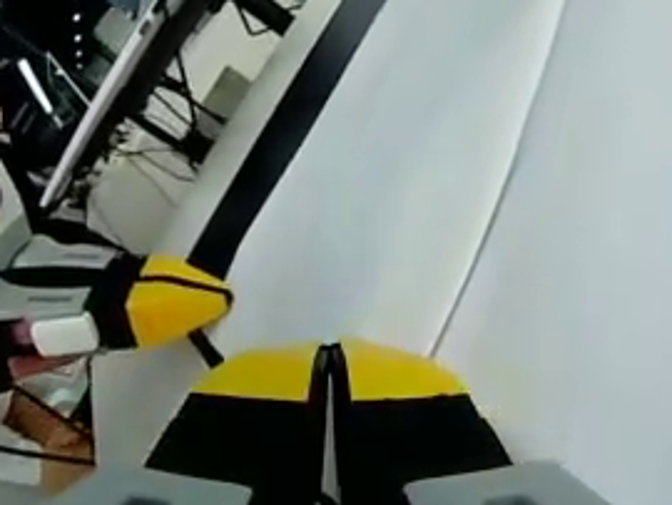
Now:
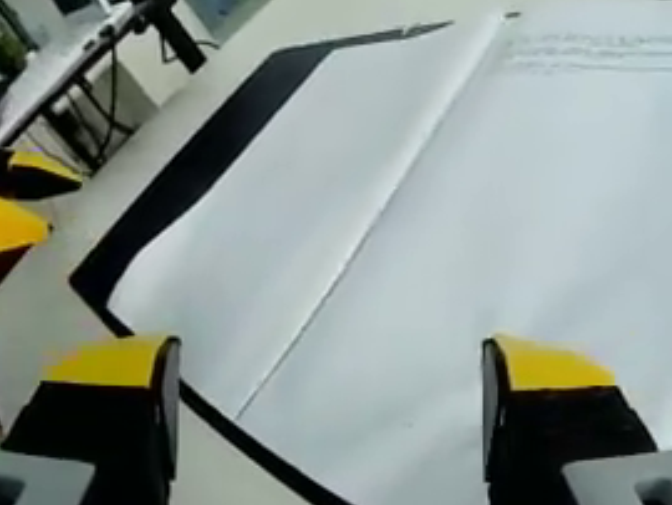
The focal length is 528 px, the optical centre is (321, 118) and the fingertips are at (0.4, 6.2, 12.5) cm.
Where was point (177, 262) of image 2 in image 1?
[280, 234]
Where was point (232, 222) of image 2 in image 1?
[342, 165]
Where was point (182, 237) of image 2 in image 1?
[284, 205]
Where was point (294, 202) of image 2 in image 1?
[421, 108]
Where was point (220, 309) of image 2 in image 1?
[343, 275]
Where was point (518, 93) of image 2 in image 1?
out of view
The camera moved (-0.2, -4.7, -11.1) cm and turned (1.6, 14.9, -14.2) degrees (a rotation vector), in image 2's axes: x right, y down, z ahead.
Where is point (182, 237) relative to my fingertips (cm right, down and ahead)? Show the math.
Match in image 1: (284, 205)
Lens distortion: small
Without the rotation = (284, 205) rotated by (-1.6, -14.9, 14.2) degrees = (117, 196)
Shift in x = 117 − 182 = -65 px
Pixels from centre = 117 − 321 = -204 px
Depth = (focal length × move right − pixels from centre × move ahead) ÷ shift = (528 × (-0.2) − (-204) × (-11.1)) ÷ (-65) = (-105.6 − 2264.4) ÷ (-65) = -2370 ÷ (-65) = 36.5 cm
Right of the camera ≈ -10.0 cm
Down from the camera ≈ 8.6 cm
Offset = (right, down, depth) − fingertips = (-10.0, 8.6, 36.5) − (0.4, 6.2, 12.5) = (-10.4, 2.4, 24.0) cm
Would the fingertips close on that exact spot? no
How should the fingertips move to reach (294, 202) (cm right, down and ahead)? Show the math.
Match in image 1: (421, 108)
Lens distortion: small
Without the rotation = (421, 108) rotated by (-1.6, -14.9, 14.2) degrees = (281, 130)
Shift in y = 130 − 202 = -72 px
Pixels from centre = 130 − 118 = 12 px
Depth = (focal length × move down − pixels from centre × move ahead) ÷ shift = (528 × (-4.7) − 12 × (-11.1)) ÷ (-72) = (-2481.6 − (-133.2)) ÷ (-72) = -2348.4 ÷ (-72) = 32.6 cm
Right of the camera = (x − centre x) × depth ÷ focal length = (294 − 321) × 32.6 ÷ 528 = -1.7 cm
Down from the camera = (y − centre y) × depth ÷ focal length = (202 − 118) × 32.6 ÷ 528 = 5.2 cm
Offset = (right, down, depth) − fingertips = (-1.7, 5.2, 32.6) − (0.4, 6.2, 12.5) = (-2.1, -1.0, 20.1) cm
Would the fingertips close on that exact spot? no
